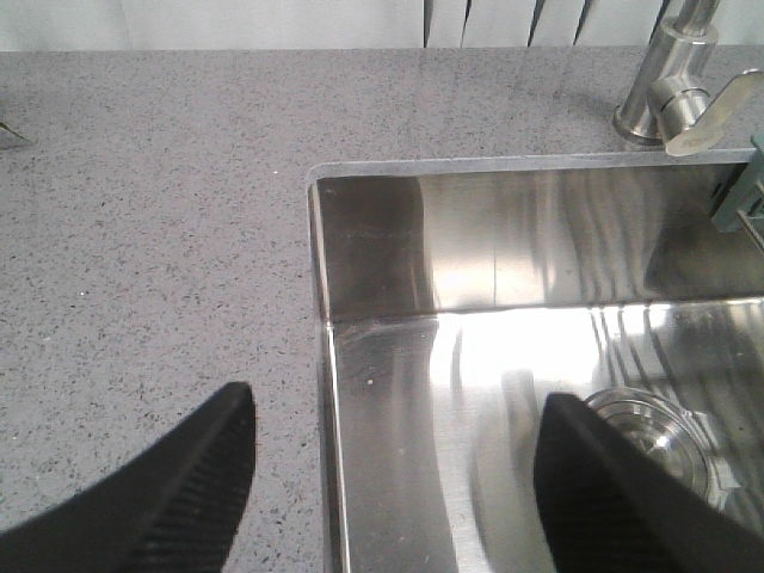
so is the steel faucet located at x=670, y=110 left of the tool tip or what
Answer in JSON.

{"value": false}

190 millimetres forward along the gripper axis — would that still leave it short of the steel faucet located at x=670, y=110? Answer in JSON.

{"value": true}

